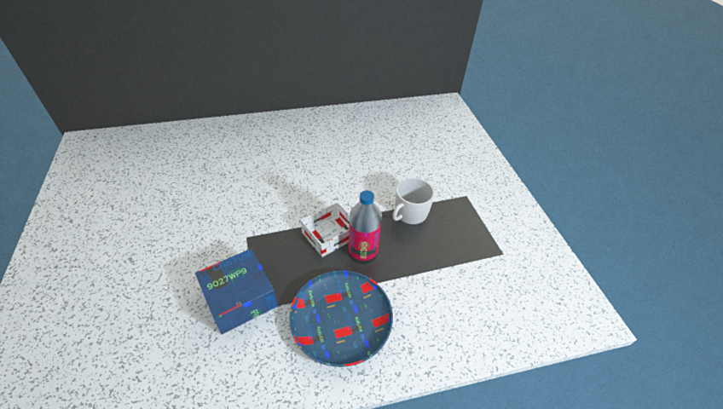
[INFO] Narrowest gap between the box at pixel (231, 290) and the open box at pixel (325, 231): 0.137 m
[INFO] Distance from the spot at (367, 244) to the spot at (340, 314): 0.159 m
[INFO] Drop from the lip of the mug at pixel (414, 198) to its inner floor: 0.077 m
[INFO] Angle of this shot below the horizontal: 47 deg
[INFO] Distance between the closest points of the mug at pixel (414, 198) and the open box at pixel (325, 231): 0.091 m
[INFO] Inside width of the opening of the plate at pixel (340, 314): 0.205 m
